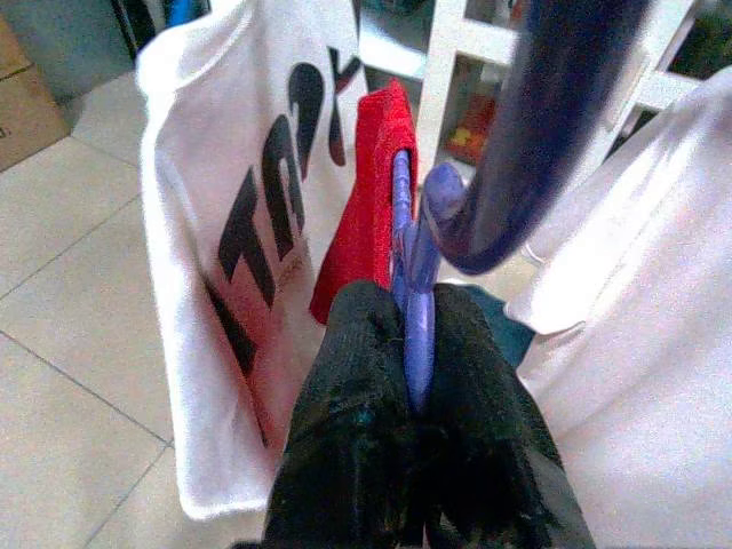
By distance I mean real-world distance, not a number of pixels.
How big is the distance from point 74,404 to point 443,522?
103.9 cm

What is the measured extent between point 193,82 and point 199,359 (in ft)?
0.39

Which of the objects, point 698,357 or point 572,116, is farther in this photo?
point 698,357

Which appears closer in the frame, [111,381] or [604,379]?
[604,379]

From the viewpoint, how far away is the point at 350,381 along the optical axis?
0.06 metres

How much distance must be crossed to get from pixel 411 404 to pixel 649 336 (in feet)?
0.96

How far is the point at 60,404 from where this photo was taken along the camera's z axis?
88.8 cm

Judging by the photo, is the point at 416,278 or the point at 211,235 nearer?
the point at 416,278

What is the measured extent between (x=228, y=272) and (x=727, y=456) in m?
0.28

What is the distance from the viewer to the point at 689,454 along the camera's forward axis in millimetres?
262

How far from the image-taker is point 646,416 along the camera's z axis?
29.7 cm

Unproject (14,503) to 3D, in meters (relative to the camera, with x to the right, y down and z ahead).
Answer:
(-0.610, 0.407, 0.787)

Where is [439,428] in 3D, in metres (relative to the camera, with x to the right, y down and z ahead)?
(0.010, 0.022, 0.063)

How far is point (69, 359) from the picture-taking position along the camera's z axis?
94.1cm

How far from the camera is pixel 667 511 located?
0.28 m

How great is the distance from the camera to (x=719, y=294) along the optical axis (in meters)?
0.25

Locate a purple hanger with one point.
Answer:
[414,275]

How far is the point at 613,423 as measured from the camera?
330 millimetres
